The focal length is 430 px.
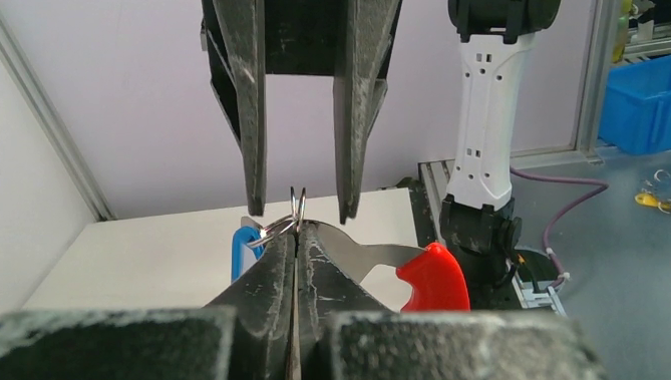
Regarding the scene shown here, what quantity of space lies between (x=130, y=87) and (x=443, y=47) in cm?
58.9

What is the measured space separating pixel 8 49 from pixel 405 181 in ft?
2.624

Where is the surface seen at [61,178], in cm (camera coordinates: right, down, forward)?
(-58.3, -2.3, 86.9)

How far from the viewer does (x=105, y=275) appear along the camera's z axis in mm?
772

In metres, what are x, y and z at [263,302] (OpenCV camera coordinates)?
(-0.014, 0.021, 0.082)

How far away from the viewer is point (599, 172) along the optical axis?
0.771 metres

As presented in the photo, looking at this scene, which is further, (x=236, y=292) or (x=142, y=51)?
(x=142, y=51)

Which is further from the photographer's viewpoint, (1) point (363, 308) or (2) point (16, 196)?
(2) point (16, 196)

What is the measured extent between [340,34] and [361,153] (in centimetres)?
5.5

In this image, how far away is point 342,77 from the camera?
0.144m

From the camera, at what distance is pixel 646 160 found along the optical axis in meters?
0.773

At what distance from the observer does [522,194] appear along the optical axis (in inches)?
29.92

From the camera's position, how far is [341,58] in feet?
0.502

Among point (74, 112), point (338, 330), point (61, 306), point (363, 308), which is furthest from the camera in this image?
point (74, 112)

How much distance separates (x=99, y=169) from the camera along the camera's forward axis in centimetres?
91.6

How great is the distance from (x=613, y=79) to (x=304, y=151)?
1.961ft

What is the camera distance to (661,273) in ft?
1.922

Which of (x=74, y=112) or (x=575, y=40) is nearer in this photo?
(x=575, y=40)

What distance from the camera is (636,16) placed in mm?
1119

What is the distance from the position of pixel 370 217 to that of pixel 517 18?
0.436m

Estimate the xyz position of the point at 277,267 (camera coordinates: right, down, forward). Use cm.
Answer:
(-1.4, 1.8, 10.3)

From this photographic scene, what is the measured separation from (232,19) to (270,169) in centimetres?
78.7

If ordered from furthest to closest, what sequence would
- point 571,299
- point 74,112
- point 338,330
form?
point 74,112 > point 571,299 > point 338,330
